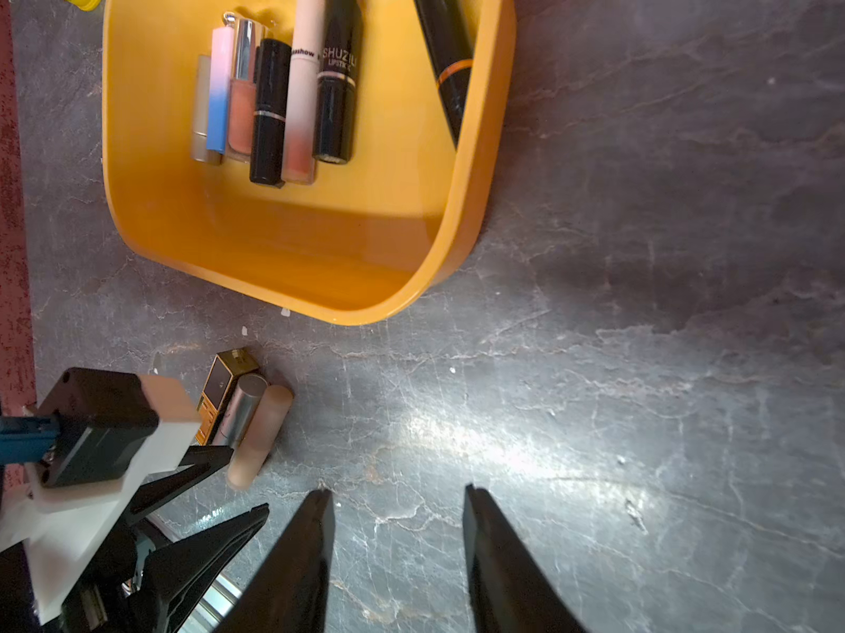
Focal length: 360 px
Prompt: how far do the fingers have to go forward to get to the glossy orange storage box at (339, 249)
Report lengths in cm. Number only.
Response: 14.7

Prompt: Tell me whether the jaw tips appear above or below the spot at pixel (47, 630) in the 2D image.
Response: above

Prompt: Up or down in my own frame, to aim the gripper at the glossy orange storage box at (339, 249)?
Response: up

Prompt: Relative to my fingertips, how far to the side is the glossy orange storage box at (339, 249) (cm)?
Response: left: 3.5

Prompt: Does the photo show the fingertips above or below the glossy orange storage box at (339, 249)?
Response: below

